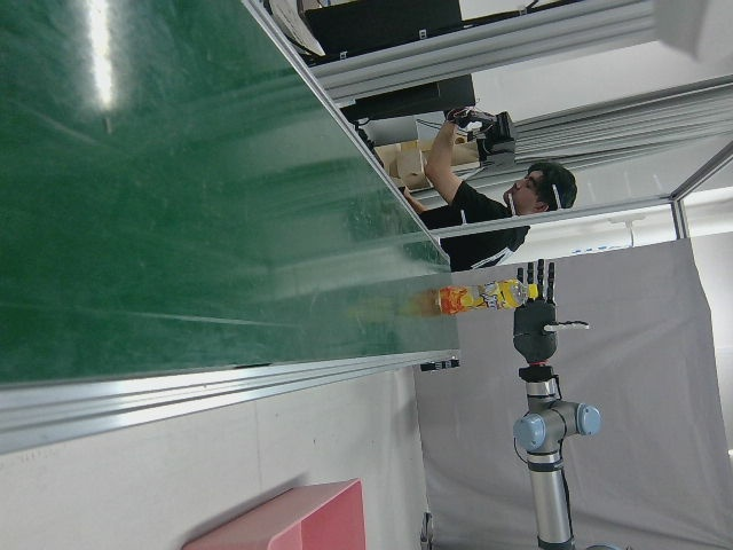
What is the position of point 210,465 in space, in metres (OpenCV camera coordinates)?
(-0.184, 0.222, 0.614)

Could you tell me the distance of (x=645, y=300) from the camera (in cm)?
167.7

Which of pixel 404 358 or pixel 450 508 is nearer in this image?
pixel 404 358

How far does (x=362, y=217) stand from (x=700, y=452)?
59.34 inches

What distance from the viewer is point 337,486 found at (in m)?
0.767

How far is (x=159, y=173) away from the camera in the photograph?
0.798 feet

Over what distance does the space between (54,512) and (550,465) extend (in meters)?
1.093

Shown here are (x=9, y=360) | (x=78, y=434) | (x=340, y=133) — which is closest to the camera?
(x=9, y=360)

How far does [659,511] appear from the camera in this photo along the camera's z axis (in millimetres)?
1584

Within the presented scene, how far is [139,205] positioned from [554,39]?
2.088 ft

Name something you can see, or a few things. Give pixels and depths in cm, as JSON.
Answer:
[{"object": "person", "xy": [505, 209], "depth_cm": 192.7}]

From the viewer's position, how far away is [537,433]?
48.37 inches

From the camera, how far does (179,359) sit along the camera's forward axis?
24.4 cm

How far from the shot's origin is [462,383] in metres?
1.771

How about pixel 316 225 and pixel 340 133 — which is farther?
pixel 340 133

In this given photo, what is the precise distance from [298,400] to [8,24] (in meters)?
0.761

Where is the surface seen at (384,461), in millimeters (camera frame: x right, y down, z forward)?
(38, 466, 1318)

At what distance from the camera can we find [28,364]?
0.166 m
